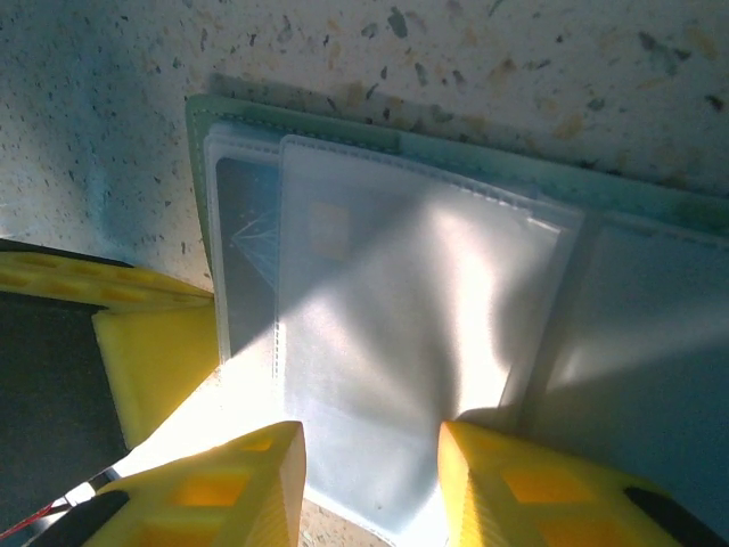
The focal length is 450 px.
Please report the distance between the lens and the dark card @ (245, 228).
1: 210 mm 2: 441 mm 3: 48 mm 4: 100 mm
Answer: 4: 100 mm
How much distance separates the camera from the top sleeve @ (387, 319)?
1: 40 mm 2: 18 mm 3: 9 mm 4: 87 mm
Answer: 4: 87 mm
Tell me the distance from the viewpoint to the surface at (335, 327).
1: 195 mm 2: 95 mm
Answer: 2: 95 mm
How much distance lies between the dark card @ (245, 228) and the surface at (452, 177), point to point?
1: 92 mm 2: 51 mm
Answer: 2: 51 mm
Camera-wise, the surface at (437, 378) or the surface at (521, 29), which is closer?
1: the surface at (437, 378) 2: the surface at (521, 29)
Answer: 2: the surface at (521, 29)
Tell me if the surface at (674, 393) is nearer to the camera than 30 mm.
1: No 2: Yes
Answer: 1: No
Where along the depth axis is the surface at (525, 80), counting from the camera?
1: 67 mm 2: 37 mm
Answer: 1: 67 mm
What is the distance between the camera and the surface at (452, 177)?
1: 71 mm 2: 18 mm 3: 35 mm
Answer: 1: 71 mm
